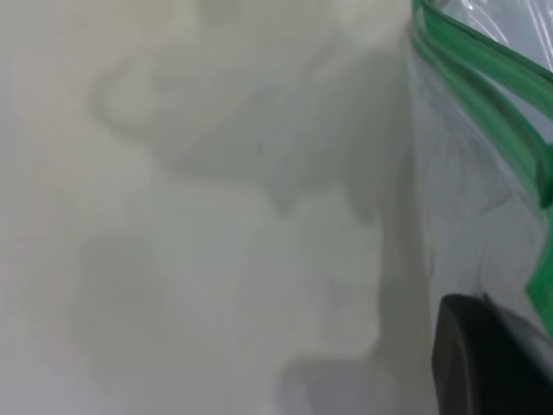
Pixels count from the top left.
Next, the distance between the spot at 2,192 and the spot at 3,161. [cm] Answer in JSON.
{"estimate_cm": 1.7}
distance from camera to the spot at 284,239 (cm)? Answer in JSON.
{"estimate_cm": 25.0}
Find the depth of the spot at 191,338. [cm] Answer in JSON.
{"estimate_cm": 24.0}
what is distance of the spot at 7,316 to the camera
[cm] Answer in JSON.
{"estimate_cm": 24.9}
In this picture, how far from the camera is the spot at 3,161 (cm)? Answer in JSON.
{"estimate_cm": 27.1}
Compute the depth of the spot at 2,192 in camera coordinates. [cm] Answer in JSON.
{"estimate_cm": 26.6}
